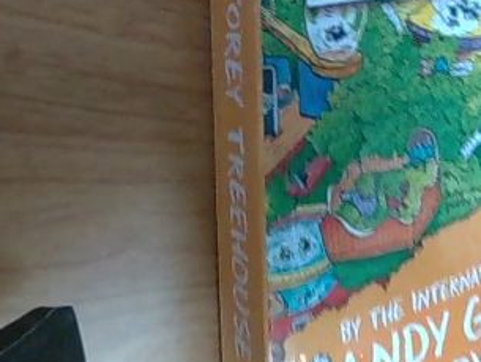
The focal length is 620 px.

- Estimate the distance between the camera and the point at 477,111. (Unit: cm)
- 13.0 cm
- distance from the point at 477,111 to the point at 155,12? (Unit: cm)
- 7.1 cm
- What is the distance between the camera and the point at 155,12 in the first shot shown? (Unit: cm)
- 11.9 cm
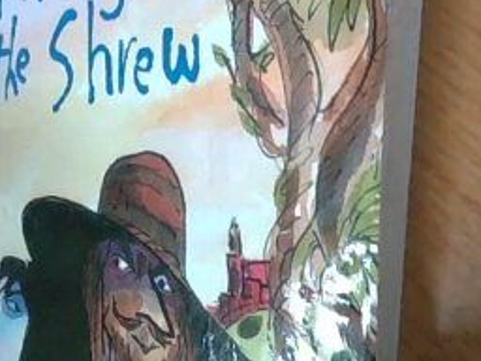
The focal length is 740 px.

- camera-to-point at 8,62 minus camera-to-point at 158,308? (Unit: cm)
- 2.9 cm
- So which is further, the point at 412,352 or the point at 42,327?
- the point at 42,327
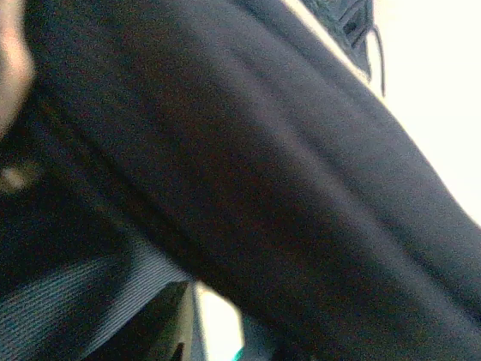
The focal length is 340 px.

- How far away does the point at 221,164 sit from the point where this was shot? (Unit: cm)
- 8.1 cm
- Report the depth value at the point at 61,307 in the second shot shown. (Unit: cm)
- 13.3 cm
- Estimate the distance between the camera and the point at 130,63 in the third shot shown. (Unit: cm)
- 8.2 cm
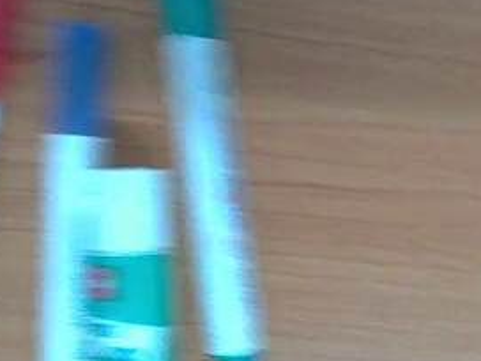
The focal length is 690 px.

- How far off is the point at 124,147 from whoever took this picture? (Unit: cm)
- 20.2 cm
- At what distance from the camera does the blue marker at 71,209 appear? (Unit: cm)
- 19.4 cm
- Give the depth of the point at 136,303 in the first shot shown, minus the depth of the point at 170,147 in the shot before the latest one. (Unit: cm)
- 4.3 cm
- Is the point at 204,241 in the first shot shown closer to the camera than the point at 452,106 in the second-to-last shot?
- yes
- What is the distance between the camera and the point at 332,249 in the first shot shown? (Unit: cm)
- 11.9 cm
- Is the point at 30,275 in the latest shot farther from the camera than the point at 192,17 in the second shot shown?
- yes
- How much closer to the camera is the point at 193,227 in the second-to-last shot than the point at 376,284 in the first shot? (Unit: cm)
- 3.9 cm
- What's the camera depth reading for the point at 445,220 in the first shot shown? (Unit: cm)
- 13.1 cm
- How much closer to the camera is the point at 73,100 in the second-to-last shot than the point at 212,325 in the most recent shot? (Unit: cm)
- 10.6 cm
